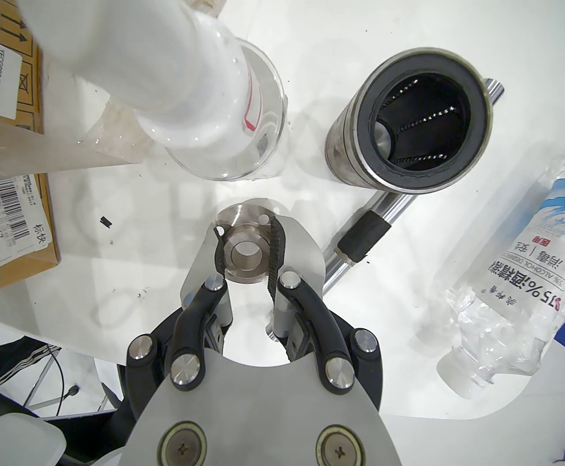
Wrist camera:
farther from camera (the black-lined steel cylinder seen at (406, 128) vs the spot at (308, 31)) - The spot at (308, 31).
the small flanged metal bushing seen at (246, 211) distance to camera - 125 mm.
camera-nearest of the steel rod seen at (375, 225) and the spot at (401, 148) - The spot at (401, 148).
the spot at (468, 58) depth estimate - 115 mm.
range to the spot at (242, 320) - 184 mm.
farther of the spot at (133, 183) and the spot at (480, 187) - The spot at (133, 183).
